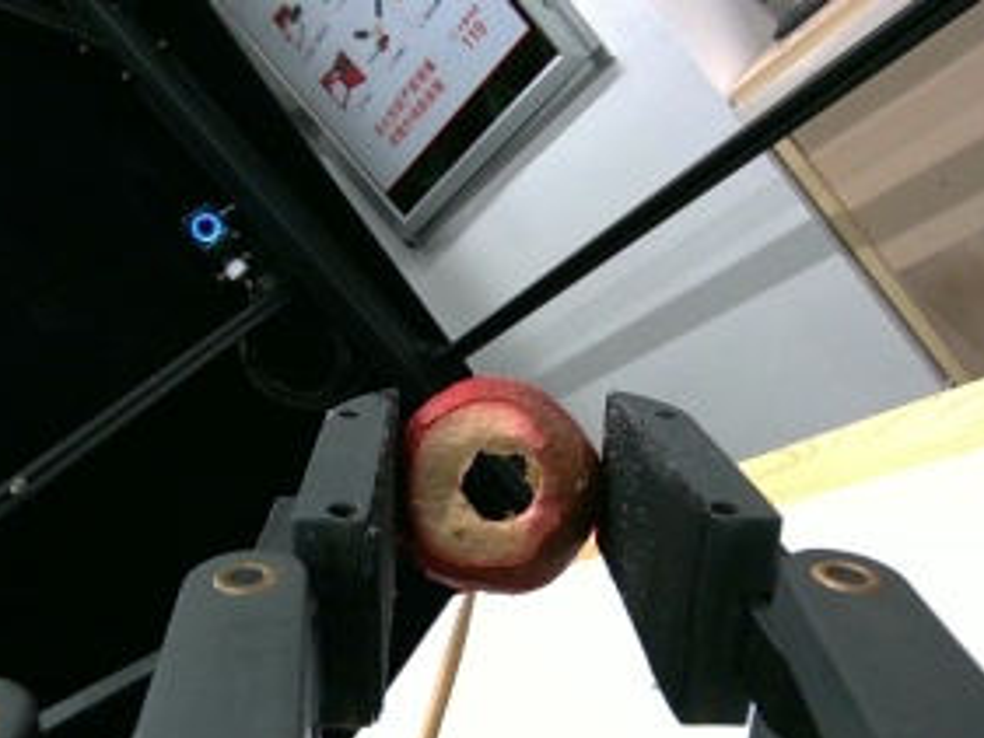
I'm curious how wide the red fruit slice is. A rough figure will do. Reply in plain English. Somewhere near 3 centimetres.
Looking at this photo, what's the depth of the red fruit slice? A rough figure will do. Reply in plain English. About 11 centimetres.
